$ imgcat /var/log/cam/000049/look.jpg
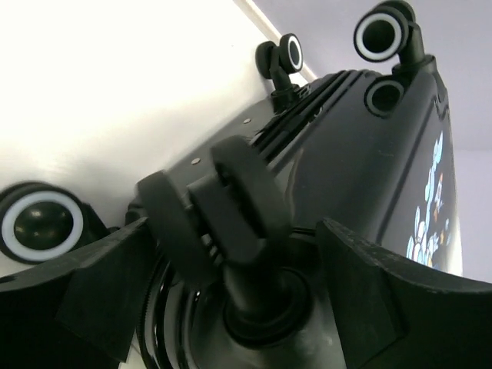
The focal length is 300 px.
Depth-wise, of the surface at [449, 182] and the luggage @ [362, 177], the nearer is the luggage @ [362, 177].
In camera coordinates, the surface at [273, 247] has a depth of 12.0 centimetres.
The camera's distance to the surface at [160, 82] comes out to 32.3 centimetres.
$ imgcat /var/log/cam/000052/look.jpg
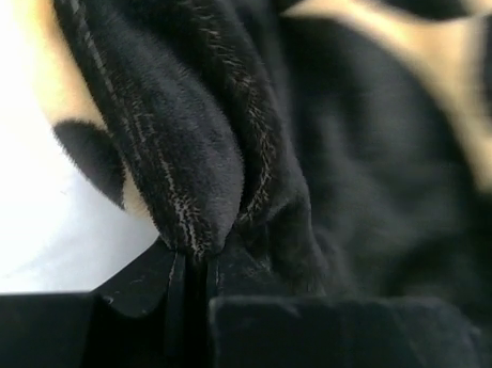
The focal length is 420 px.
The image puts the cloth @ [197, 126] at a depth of 12.3 centimetres.
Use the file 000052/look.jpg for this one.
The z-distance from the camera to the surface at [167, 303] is 8.1 centimetres.
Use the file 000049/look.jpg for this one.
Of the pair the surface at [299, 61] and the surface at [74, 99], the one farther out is the surface at [299, 61].
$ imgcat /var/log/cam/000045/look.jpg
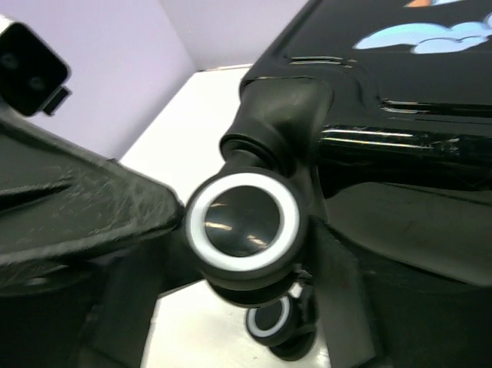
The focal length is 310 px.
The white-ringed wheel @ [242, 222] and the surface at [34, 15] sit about 65.9 centimetres from each other.
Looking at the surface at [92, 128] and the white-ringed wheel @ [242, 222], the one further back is the surface at [92, 128].
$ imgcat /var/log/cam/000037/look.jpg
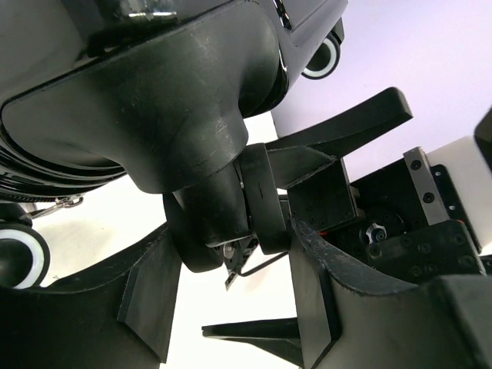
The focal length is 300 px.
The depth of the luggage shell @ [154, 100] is 8.1 centimetres.
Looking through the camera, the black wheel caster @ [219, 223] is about 11.7 centimetres away.
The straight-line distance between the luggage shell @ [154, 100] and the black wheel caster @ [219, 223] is 5.4 centimetres.
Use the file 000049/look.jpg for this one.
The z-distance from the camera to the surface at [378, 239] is 17.8 centimetres.
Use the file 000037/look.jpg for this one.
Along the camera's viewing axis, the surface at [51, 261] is 26.0 centimetres out.
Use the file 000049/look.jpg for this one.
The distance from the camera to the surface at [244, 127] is 35.9 centimetres.
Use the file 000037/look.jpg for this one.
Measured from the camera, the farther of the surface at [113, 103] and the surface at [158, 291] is the surface at [158, 291].
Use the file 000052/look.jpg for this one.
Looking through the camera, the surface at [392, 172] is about 19.0 centimetres away.
